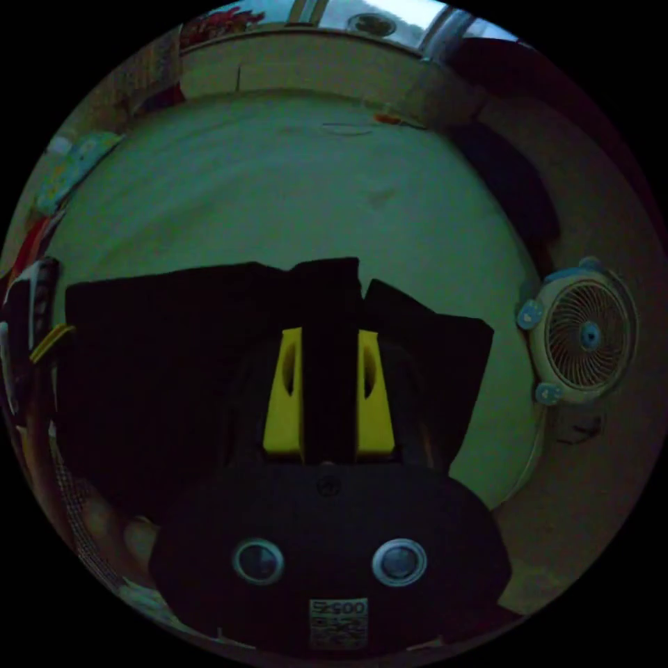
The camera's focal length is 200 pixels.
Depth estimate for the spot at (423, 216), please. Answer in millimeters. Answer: It's 387mm away.
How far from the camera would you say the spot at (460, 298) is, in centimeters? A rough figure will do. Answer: Its depth is about 35cm.
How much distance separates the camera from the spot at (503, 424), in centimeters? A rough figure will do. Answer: Somewhere near 31cm.
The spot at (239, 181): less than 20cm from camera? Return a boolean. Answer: false
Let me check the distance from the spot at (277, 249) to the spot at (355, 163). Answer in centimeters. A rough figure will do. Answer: Straight line: 37cm.
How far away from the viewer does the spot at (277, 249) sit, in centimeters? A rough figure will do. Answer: 29cm, roughly.
